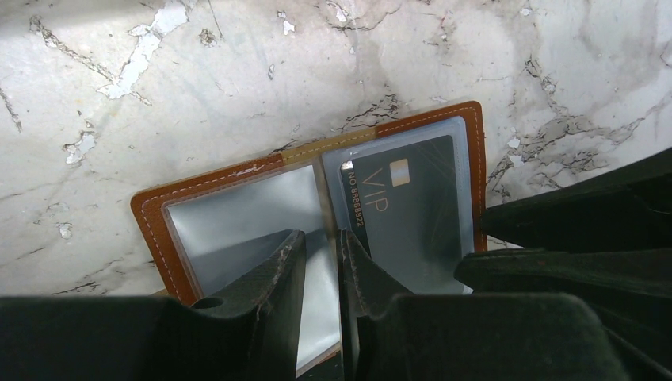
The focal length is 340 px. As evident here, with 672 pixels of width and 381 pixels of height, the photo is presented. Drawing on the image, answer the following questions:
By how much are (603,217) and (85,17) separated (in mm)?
201

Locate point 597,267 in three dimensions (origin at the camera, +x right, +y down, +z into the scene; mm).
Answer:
(83, 24, 109)

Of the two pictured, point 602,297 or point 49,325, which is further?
point 602,297

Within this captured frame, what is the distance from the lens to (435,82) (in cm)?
16.4

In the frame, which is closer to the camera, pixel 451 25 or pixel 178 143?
pixel 178 143

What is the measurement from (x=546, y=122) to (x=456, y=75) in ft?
0.238

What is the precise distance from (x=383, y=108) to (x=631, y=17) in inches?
7.00

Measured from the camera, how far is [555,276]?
0.390 feet

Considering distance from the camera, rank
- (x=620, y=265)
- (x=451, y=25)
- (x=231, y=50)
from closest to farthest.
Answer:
(x=620, y=265) → (x=231, y=50) → (x=451, y=25)

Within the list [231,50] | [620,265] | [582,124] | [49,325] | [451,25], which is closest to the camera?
[49,325]

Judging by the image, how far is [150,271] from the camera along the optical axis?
0.135 m

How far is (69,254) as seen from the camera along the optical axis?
0.403ft

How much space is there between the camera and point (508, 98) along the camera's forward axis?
0.601ft

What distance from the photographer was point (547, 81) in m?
0.192

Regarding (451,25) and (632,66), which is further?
(632,66)

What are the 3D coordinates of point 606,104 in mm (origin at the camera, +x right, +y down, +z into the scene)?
(170, -57, 215)

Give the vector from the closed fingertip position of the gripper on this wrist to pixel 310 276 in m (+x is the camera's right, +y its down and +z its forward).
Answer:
(-0.006, 0.020, 0.011)

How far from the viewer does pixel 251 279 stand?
0.090 m

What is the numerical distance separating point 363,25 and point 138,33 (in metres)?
0.085

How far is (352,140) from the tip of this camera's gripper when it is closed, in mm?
45

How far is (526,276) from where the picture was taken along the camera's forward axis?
128 millimetres

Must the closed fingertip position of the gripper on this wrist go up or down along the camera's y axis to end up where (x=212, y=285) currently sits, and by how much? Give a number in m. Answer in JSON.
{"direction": "down", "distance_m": 0.019}

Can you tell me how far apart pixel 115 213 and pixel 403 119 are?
12.6 cm

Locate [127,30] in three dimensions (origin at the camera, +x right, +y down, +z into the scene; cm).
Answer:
(-7.1, -5.5, 11.4)

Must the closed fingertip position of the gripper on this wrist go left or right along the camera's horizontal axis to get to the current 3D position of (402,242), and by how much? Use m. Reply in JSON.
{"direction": "right", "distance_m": 0.038}

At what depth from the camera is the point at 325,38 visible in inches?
5.50
